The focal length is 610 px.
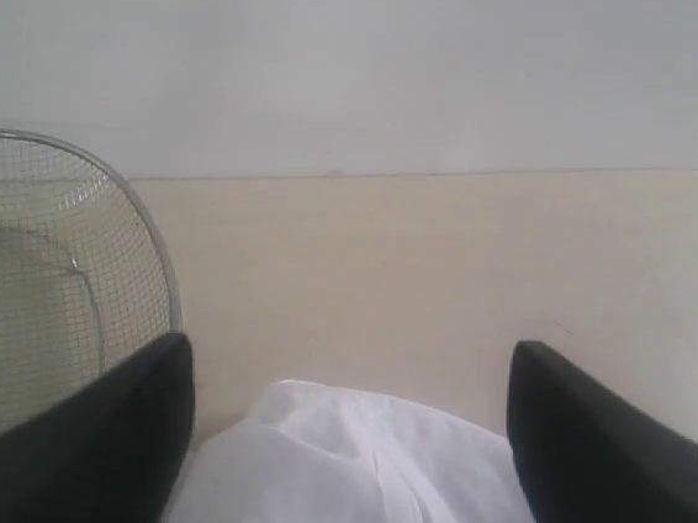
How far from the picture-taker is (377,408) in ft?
1.243

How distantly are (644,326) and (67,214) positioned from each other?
0.578 meters

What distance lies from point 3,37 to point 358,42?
27.1 cm

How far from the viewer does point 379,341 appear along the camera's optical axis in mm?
532

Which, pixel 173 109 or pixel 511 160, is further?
pixel 511 160

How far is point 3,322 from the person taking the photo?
0.442 m

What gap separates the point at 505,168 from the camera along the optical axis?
2.411ft

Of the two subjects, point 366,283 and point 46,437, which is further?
point 366,283

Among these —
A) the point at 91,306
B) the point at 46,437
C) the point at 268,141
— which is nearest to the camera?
the point at 46,437

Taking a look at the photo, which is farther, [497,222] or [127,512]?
[497,222]

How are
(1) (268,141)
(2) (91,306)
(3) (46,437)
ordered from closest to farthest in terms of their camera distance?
(3) (46,437) → (2) (91,306) → (1) (268,141)

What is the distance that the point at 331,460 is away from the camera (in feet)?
1.039

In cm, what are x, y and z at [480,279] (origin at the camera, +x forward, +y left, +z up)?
(61.8, -13.4, -1.8)

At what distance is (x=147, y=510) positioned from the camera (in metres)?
0.097

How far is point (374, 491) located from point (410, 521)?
2.4 centimetres

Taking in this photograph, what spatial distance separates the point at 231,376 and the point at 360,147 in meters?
0.278

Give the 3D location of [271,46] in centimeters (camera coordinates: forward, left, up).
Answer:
(50.1, 6.4, 17.9)

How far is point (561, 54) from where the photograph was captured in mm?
608

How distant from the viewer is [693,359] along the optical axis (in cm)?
64.4

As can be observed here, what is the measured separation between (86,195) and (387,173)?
0.307 m

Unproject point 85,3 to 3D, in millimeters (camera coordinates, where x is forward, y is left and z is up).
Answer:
(439, 189, 186)

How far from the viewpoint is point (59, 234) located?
50.2 cm

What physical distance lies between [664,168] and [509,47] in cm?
42.1
